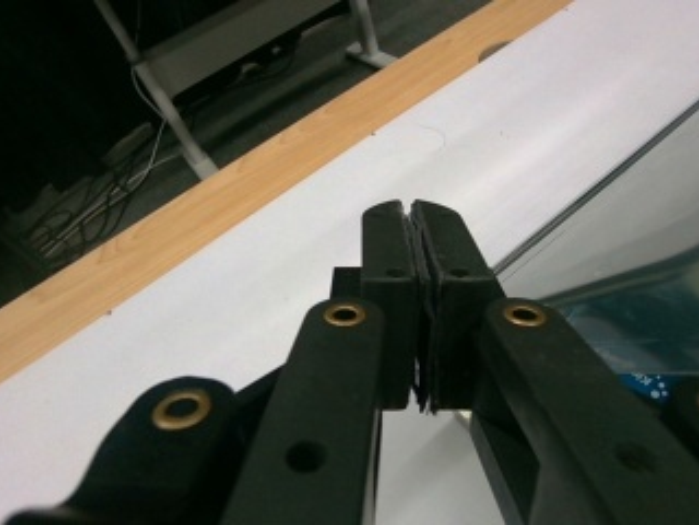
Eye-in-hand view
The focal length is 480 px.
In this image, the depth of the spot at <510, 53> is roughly 0.35 metres.
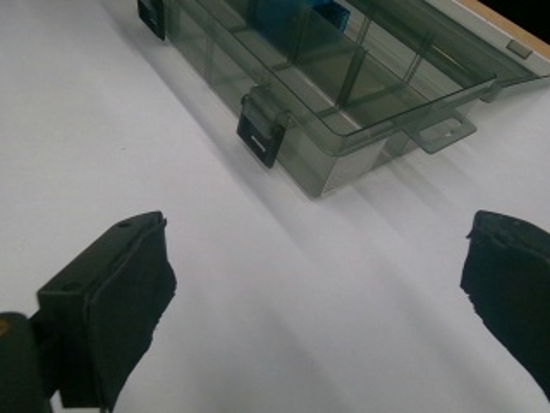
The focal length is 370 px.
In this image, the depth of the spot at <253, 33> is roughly 0.26 metres.
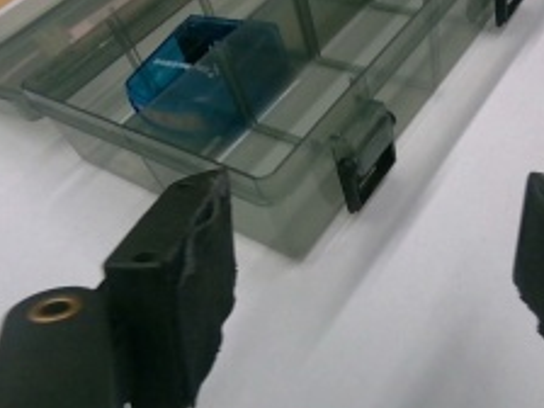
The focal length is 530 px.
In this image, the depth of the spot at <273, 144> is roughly 0.22 metres.
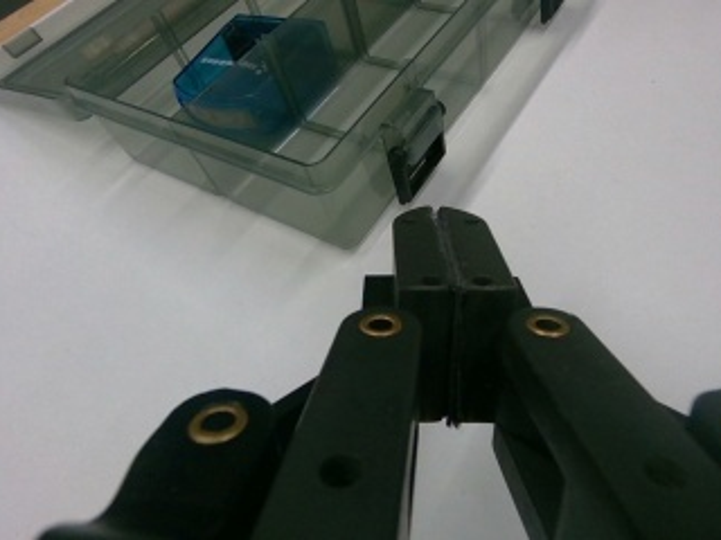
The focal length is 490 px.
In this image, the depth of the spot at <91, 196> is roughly 0.22 metres.
